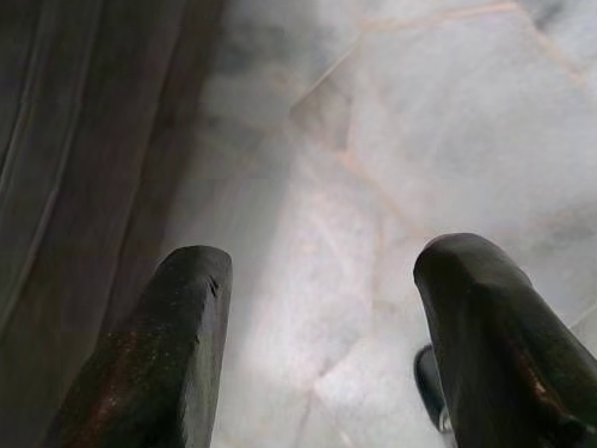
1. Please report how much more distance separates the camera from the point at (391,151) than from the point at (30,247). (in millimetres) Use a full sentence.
Subtracting the depth of the point at (30,247) from that of the point at (391,151) gives 317 millimeters.
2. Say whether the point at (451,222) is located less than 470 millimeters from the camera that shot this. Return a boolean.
false
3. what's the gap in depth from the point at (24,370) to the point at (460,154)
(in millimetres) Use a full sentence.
With the point at (24,370) set to zero depth, the point at (460,154) sits at 288 millimeters.
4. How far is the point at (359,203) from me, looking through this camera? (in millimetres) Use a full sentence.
The distance between the lens and the point at (359,203) is 658 millimeters.
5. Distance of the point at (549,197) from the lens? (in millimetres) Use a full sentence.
The point at (549,197) lies at roughly 611 millimeters from the camera.
